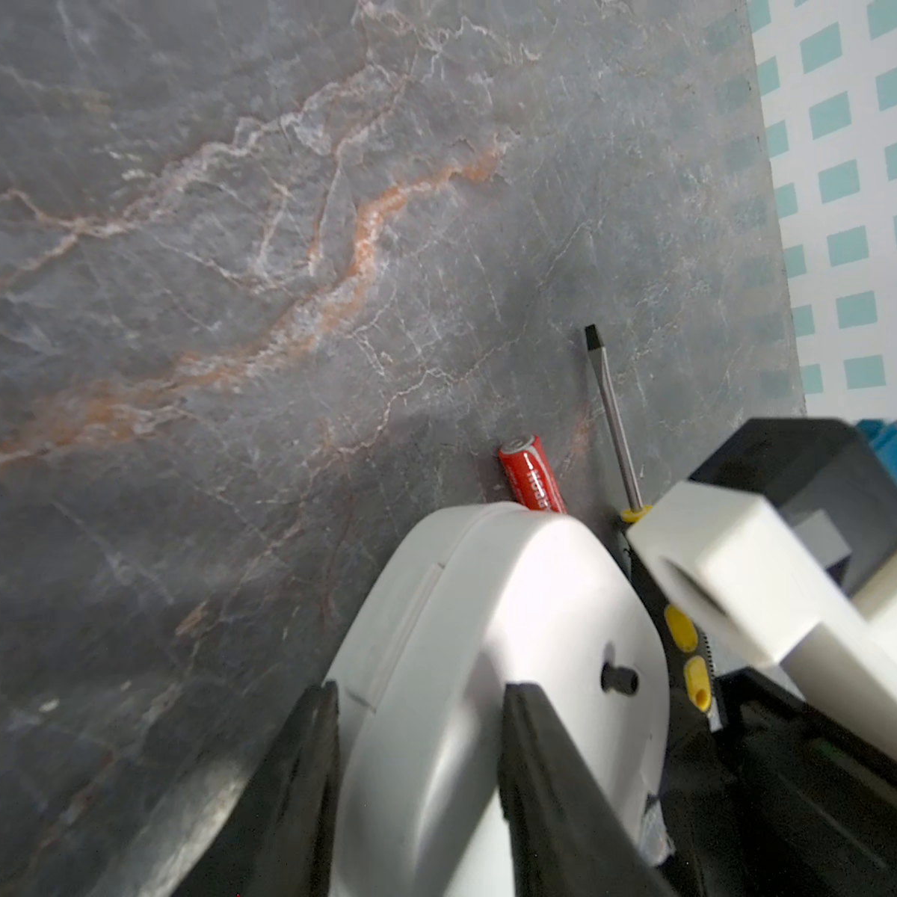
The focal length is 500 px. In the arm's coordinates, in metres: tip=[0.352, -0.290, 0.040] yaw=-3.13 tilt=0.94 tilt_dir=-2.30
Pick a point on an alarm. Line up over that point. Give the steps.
Alarm: pixel (497, 620)
Going straight down, the gripper lands at: (414, 719)
Offset right in the picture ~ 0.014 m
Offset up in the picture ~ 0.016 m
Picture right, in the arm's axes = (cos(yaw), sin(yaw)) = (cos(-3.13), sin(-3.13)) = (-1.000, -0.012)
Picture up, in the arm's axes = (-sin(yaw), cos(yaw)) = (0.012, -1.000)
Move = offset right * picture right + offset up * picture up = 0.014 * (-1.000, -0.012) + 0.016 * (0.012, -1.000) = (-0.014, -0.016) m
New position = tip + move = (0.352, -0.290) + (-0.014, -0.016) = (0.338, -0.306) m
Length of the move = sqrt((-0.014)**2 + (-0.016)**2) = 0.021 m
Lined up already (within 0.02 m)? 0.021 >= 0.02, so no
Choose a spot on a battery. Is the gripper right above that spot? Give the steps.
Battery: pixel (529, 482)
Going straight down, the gripper lands at: (414, 719)
Offset right in the picture ~ 0.064 m
Offset up in the picture ~ 0.046 m
Picture right, in the arm's axes = (cos(yaw), sin(yaw)) = (cos(-3.13), sin(-3.13)) = (-1.000, -0.012)
Picture up, in the arm's axes = (-sin(yaw), cos(yaw)) = (0.012, -1.000)
Move = offset right * picture right + offset up * picture up = 0.064 * (-1.000, -0.012) + 0.046 * (0.012, -1.000) = (-0.063, -0.047) m
New position = tip + move = (0.352, -0.290) + (-0.063, -0.047) = (0.289, -0.337) m
Length of the move = sqrt((-0.063)**2 + (-0.047)**2) = 0.079 m
Lined up (within 0.02 m)? 0.079 >= 0.02, so no
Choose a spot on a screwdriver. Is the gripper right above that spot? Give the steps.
Screwdriver: pixel (615, 420)
Going straight down, the gripper lands at: (414, 719)
Offset right in the picture ~ 0.126 m
Offset up in the picture ~ 0.074 m
Picture right, in the arm's axes = (cos(yaw), sin(yaw)) = (cos(-3.13), sin(-3.13)) = (-1.000, -0.012)
Picture up, in the arm's axes = (-sin(yaw), cos(yaw)) = (0.012, -1.000)
Move = offset right * picture right + offset up * picture up = 0.126 * (-1.000, -0.012) + 0.074 * (0.012, -1.000) = (-0.125, -0.076) m
New position = tip + move = (0.352, -0.290) + (-0.125, -0.076) = (0.227, -0.366) m
Length of the move = sqrt((-0.125)**2 + (-0.076)**2) = 0.146 m
Lined up (within 0.02 m)? 0.146 >= 0.02, so no
